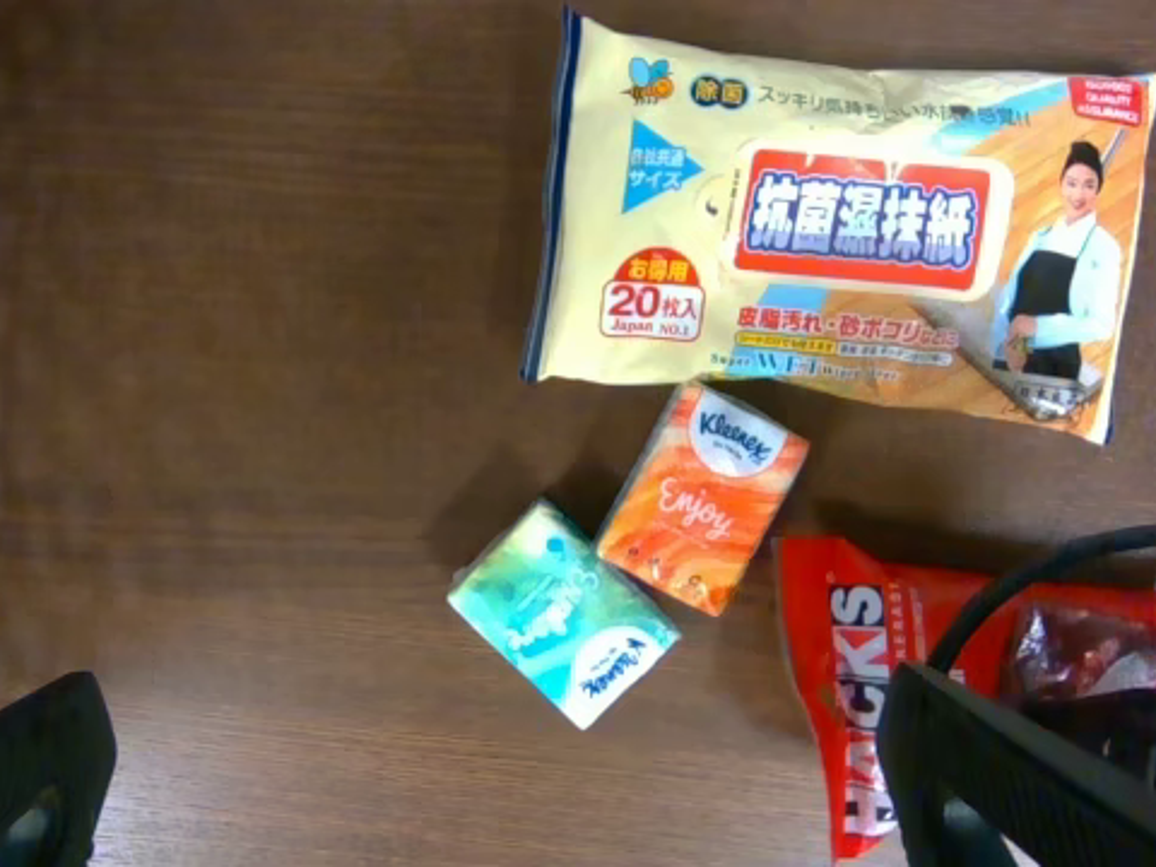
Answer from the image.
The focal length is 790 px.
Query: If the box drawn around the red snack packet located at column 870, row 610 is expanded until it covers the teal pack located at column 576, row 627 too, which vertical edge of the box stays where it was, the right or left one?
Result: right
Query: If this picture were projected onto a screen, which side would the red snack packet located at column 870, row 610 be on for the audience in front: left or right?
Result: right
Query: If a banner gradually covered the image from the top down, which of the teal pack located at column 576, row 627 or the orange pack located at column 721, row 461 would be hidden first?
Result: the orange pack
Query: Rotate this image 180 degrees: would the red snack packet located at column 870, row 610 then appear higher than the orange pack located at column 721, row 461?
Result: yes
